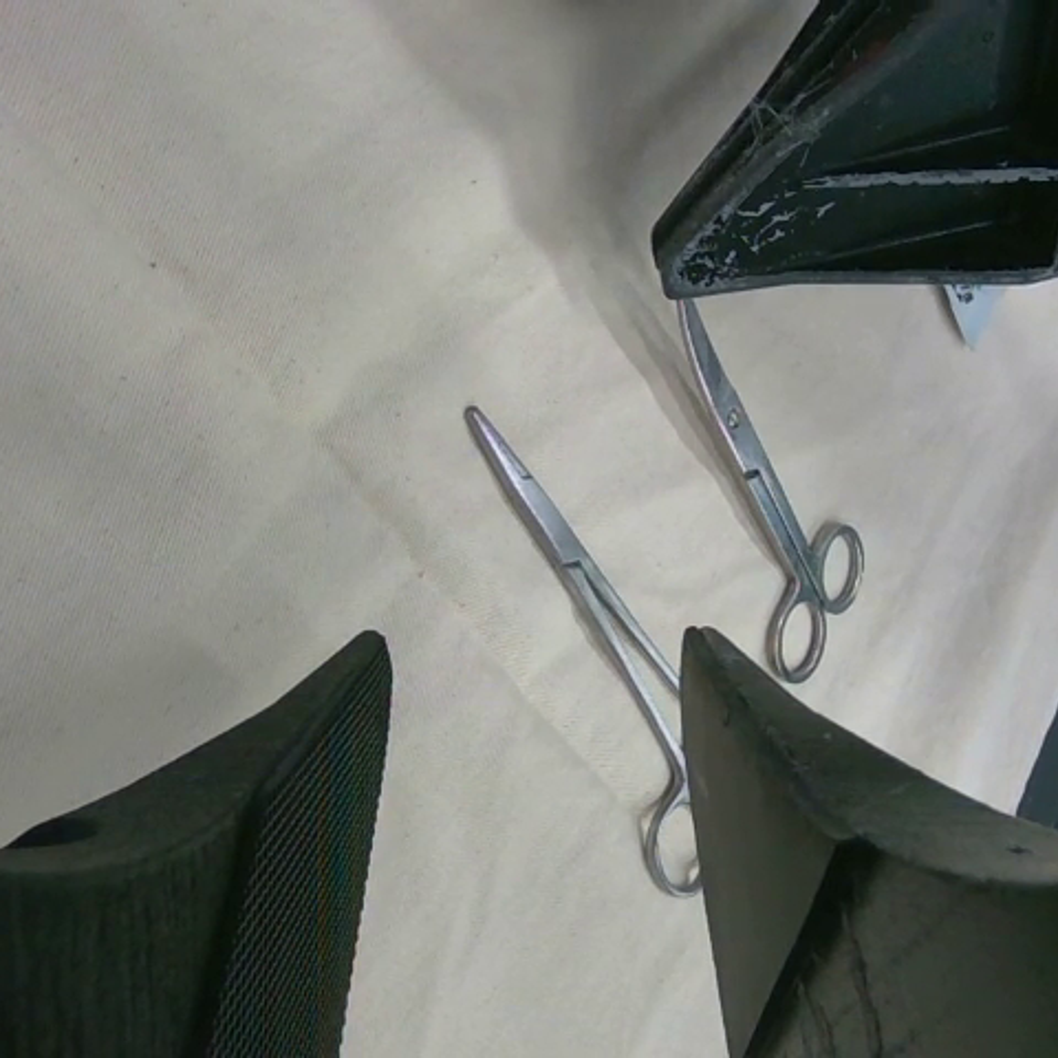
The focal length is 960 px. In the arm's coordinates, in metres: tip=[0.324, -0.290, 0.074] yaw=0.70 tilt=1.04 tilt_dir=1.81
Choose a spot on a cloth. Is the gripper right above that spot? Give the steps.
Cloth: at (76, 276)
Spot straight below the gripper: (372, 627)
Offset right in the image ≈ -0.058 m
Offset up in the image ≈ 0.060 m
Image right, in the arm's axes = (cos(yaw), sin(yaw)) = (cos(0.70), sin(0.70)) = (0.765, 0.644)
Image up, in the arm's axes = (-sin(yaw), cos(yaw)) = (-0.644, 0.765)
Move = offset right · image right + offset up · image up = -0.058 · (0.765, 0.644) + 0.060 · (-0.644, 0.765) = (-0.083, 0.009) m
Target = tip + move = (0.324, -0.290) + (-0.083, 0.009) = (0.241, -0.281) m
Length of the move = √((-0.083)² + 0.009²) = 0.083 m
Lined up (within 0.02 m)? 0.083 ≥ 0.02, so no
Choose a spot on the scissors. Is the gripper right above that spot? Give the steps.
Scissors: at (587, 585)
Spot straight below the gripper: (372, 627)
Offset right in the image ≈ 0.055 m
Offset up in the image ≈ 0.007 m
Image right, in the arm's axes = (cos(yaw), sin(yaw)) = (cos(0.70), sin(0.70)) = (0.765, 0.644)
Image up, in the arm's axes = (-sin(yaw), cos(yaw)) = (-0.644, 0.765)
Move = offset right · image right + offset up · image up = 0.055 · (0.765, 0.644) + 0.007 · (-0.644, 0.765) = (0.038, 0.041) m
Target = tip + move = (0.324, -0.290) + (0.038, 0.041) = (0.362, -0.249) m
Length of the move = √(0.038² + 0.041²) = 0.056 m
Lined up (within 0.02 m)? 0.056 ≥ 0.02, so no
